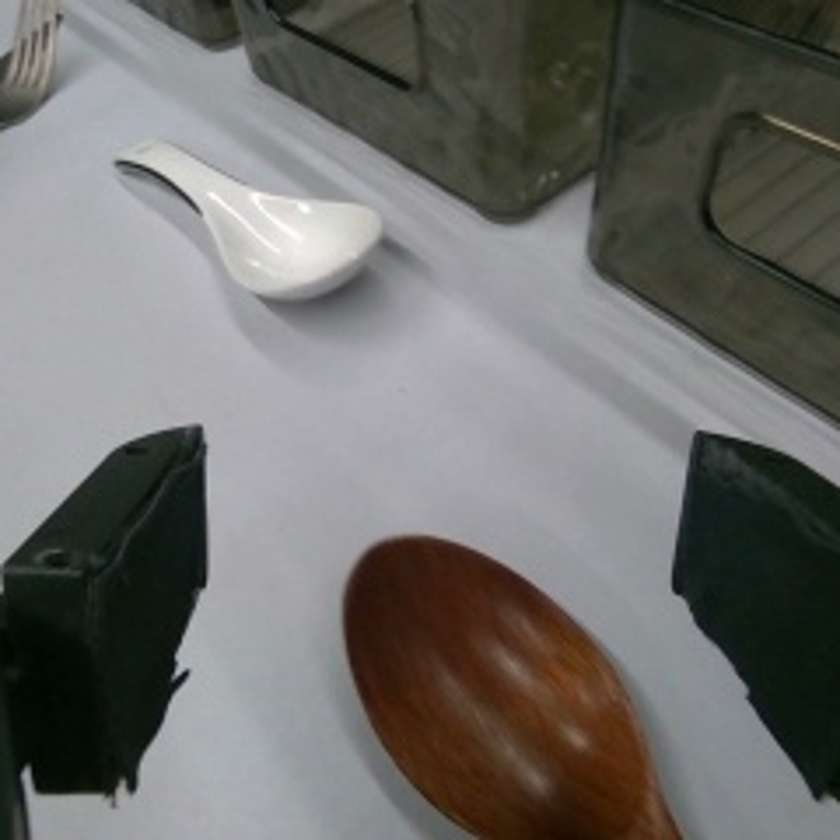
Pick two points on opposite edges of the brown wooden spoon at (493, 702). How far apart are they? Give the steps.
Actual span ≈ 4.4 cm
Edges: (382, 742), (610, 662)
Apparent span = √((610 − 382)² + (742 − 662)²) = 242 px
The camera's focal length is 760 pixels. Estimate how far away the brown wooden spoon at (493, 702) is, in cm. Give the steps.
Depth = focal length × actual span ÷ apparent span = 760 × 4.4 ÷ 242 = 13.8 cm
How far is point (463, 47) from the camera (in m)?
0.20
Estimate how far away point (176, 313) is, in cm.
22.8
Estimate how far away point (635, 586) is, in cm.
15.7
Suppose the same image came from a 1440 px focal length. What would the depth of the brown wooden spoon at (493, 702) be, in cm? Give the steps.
Depth = focal length × actual span ÷ apparent span = 1440 × 4.4 ÷ 242 = 26.2 cm
